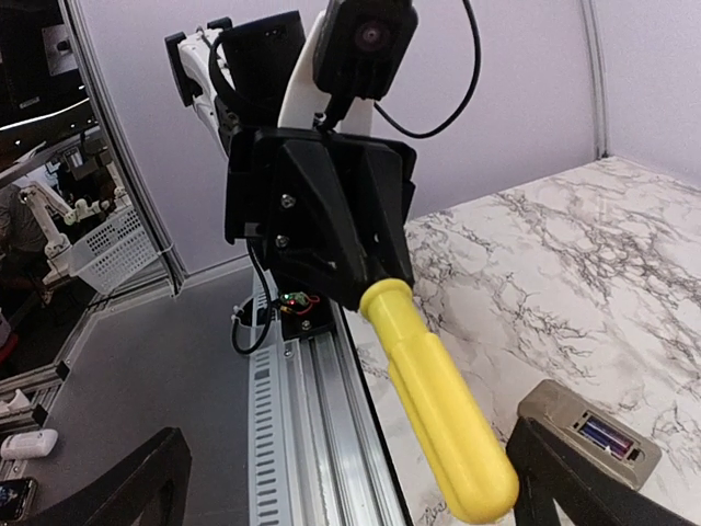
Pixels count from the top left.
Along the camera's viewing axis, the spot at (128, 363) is fifty-two centimetres out.
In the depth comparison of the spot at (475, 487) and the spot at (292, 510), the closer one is the spot at (475, 487).
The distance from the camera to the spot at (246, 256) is seventy-four centimetres.
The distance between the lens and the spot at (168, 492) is eight centimetres.
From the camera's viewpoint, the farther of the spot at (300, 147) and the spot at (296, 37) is the spot at (296, 37).
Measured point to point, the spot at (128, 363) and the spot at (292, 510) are thirty-nine centimetres apart.
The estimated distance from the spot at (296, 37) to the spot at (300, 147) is ten centimetres.
